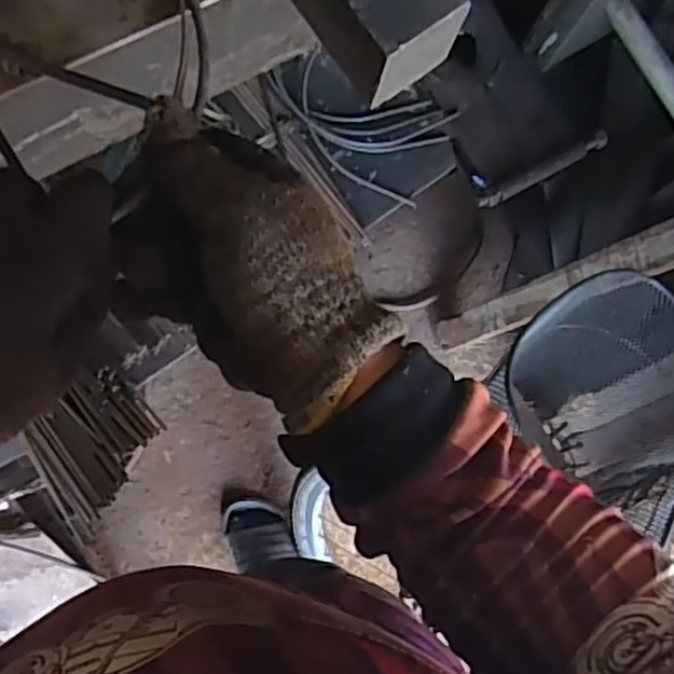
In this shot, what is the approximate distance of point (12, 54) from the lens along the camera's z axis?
14.15 inches

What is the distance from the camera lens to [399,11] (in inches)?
13.42

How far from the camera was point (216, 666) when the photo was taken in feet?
0.937

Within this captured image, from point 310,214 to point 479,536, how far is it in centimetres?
15.1

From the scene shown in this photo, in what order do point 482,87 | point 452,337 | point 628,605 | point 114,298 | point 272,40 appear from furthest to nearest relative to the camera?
point 452,337 > point 482,87 > point 272,40 > point 114,298 > point 628,605

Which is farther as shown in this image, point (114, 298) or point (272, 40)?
point (272, 40)

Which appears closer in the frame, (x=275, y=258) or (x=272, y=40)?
(x=275, y=258)

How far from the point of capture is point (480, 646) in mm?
316

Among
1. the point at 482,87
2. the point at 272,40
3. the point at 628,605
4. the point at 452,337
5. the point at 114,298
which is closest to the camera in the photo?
the point at 628,605

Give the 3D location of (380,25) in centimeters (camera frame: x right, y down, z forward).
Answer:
(1.9, -13.5, 33.8)

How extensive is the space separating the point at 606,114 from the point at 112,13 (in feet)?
3.131

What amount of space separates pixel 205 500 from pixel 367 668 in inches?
39.70

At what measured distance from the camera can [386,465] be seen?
1.022 feet

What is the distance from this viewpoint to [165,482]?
4.143 ft

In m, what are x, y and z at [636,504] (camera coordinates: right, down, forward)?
(0.302, 0.169, 0.726)

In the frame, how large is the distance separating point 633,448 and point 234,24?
79.8cm

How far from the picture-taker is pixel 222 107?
96.0cm

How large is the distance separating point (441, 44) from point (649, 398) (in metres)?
0.834

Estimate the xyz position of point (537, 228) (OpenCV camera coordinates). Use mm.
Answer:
(349, -185, 1300)

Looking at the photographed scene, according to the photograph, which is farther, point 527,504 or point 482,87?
point 482,87

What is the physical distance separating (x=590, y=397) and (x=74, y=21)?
97.9cm

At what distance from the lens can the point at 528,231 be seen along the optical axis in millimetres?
1329

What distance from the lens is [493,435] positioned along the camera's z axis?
0.312 metres
